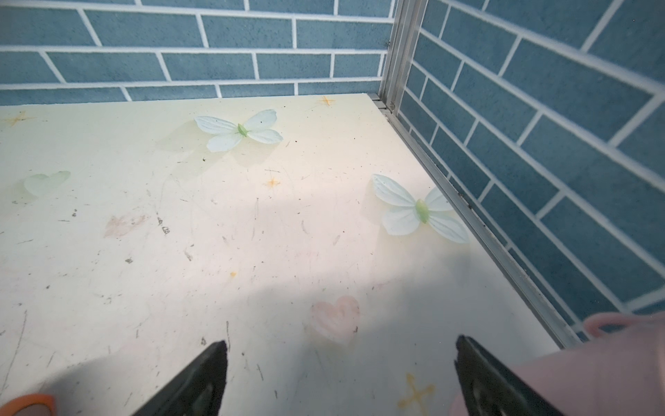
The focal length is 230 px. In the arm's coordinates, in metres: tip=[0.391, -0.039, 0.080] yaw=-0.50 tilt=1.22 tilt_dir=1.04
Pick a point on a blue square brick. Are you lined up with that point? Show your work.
Blue square brick: at (599, 101)
Where the gripper would land if it went straight down: (328, 384)
Error right in the picture ≈ 0.222 m
Error up in the picture ≈ 0.177 m
Picture right, in the arm's axes = (cos(yaw), sin(yaw)) = (cos(-0.50), sin(-0.50)) = (0.878, -0.479)
Picture up, in the arm's axes = (-sin(yaw), cos(yaw)) = (0.479, 0.878)
Move = error right · picture right + error up · picture up = 0.222 · (0.878, -0.479) + 0.177 · (0.479, 0.878) = (0.280, 0.049) m
Target = tip + move = (0.391, -0.039) + (0.280, 0.049) = (0.671, 0.010) m
Length of the move = √(0.280² + 0.049²) = 0.284 m
Lined up (within 0.02 m)? 0.284 ≥ 0.02, so no
